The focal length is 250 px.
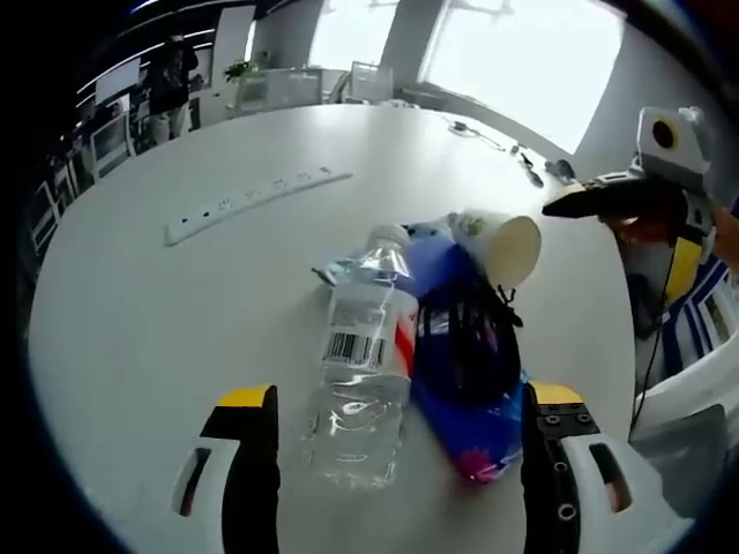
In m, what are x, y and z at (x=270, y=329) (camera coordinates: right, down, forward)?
(-0.096, 0.035, 0.173)

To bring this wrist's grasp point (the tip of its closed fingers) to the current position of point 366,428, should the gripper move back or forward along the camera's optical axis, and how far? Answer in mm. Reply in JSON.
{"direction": "back", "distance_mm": 21}

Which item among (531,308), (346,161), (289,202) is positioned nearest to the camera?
(531,308)

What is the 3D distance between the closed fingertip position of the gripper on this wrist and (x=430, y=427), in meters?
0.066

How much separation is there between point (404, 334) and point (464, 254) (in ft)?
0.482

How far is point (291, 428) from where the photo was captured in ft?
0.431

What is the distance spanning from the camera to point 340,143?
45.2 cm

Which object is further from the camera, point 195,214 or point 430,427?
point 195,214

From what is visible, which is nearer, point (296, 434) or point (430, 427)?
point (296, 434)

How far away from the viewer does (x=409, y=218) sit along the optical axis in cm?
31.0

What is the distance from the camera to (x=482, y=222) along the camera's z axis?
21.3 centimetres

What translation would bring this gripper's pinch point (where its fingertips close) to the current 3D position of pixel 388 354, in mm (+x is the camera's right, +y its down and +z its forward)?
(0, -16, -8)

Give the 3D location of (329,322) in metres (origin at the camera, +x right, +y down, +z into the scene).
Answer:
(-0.034, 0.021, 0.130)

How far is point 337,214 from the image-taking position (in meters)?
0.283

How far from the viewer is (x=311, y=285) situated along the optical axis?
0.687 ft

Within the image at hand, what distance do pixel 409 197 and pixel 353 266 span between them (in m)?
0.232

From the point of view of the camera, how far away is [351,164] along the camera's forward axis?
0.388m

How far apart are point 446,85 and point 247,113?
6.271 feet

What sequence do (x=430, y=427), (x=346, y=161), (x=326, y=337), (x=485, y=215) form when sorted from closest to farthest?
(x=326, y=337) → (x=430, y=427) → (x=485, y=215) → (x=346, y=161)

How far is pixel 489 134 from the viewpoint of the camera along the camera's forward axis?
1.059 meters

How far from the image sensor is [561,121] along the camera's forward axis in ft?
4.461

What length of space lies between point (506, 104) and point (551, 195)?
179.9 cm

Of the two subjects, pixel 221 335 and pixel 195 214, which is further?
pixel 195 214

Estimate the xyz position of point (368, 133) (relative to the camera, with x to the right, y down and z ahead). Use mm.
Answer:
(-62, -388, 540)

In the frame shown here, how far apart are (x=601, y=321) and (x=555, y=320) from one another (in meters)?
0.129

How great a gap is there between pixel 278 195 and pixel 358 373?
274mm

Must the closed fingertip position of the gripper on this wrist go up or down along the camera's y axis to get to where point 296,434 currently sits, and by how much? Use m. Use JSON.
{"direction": "down", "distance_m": 0.048}
